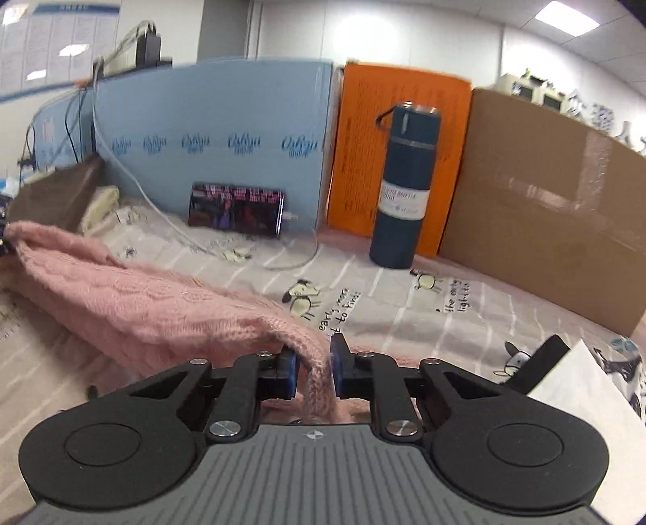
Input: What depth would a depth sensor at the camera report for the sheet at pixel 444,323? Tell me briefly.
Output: Maybe 27.7 cm.
